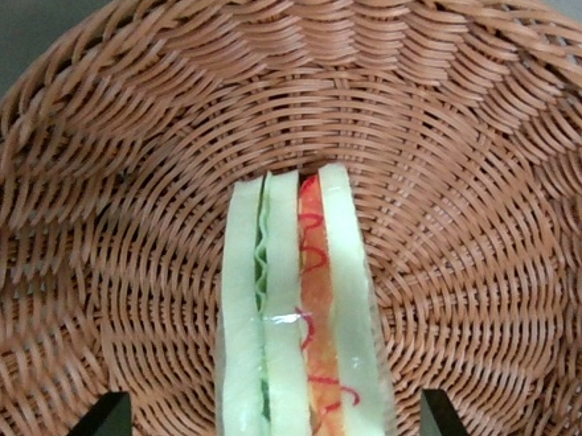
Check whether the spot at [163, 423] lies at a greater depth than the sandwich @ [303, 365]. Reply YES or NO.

YES

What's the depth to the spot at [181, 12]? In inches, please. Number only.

6.6

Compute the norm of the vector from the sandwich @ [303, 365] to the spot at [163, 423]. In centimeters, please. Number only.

13.2

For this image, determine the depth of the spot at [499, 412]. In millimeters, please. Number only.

240

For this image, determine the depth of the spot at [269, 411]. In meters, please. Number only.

0.150

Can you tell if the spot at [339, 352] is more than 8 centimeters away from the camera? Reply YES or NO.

YES

